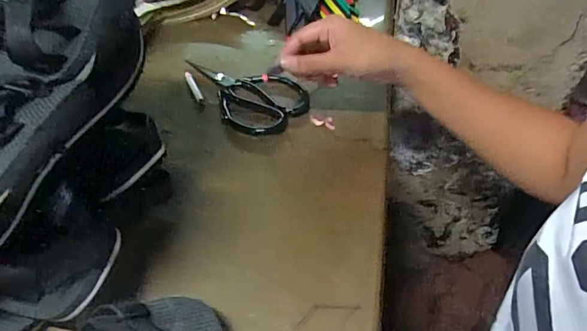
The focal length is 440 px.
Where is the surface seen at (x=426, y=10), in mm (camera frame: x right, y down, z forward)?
(150, -174, 495)

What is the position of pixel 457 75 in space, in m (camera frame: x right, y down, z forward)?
(0.158, -0.087, 0.423)

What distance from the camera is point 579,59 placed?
18.58 inches

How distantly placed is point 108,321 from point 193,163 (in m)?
0.201

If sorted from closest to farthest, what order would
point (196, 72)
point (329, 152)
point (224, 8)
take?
point (329, 152)
point (196, 72)
point (224, 8)

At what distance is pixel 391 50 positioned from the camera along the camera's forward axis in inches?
16.69

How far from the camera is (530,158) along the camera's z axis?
0.420 meters

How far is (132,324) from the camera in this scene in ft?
0.994

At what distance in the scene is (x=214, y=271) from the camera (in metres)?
0.387

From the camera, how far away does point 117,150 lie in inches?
14.16

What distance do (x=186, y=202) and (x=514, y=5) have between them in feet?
1.248

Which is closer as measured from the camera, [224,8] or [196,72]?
[196,72]

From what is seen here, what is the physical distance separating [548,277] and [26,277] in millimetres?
347

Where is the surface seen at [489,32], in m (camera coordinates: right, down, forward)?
(0.208, -0.141, 0.466)

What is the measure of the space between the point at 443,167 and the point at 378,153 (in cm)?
21.2

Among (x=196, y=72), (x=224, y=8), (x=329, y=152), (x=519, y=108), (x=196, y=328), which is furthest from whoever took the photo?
(x=224, y=8)

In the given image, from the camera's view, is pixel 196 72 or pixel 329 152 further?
pixel 196 72

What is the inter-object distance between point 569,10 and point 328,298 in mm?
366

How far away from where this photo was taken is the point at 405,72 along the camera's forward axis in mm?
428

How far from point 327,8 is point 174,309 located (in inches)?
18.17

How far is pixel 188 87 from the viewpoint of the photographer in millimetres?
570

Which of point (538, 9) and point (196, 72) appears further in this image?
point (196, 72)

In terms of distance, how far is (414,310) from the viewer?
0.477 m
